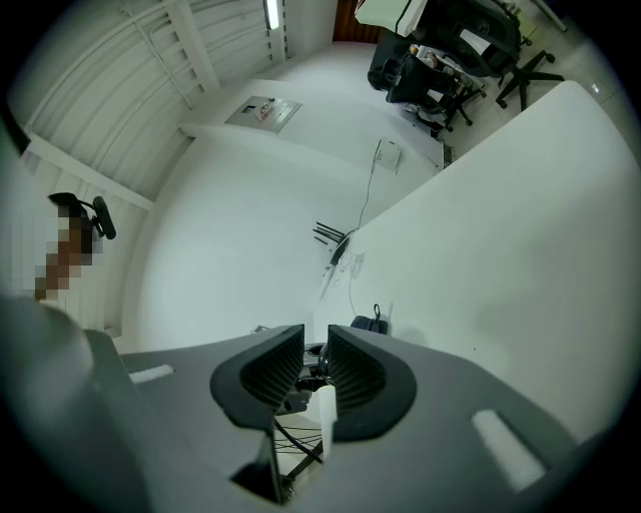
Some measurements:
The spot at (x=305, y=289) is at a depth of 1.093m.
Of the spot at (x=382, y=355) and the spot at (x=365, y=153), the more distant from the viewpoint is the spot at (x=365, y=153).
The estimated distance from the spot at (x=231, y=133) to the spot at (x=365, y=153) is 1.173m.
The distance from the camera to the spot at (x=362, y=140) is 1.049m.
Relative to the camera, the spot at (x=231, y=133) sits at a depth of 1.039m.
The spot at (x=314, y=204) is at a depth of 1.168m.
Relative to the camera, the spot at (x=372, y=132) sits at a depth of 1.068m.
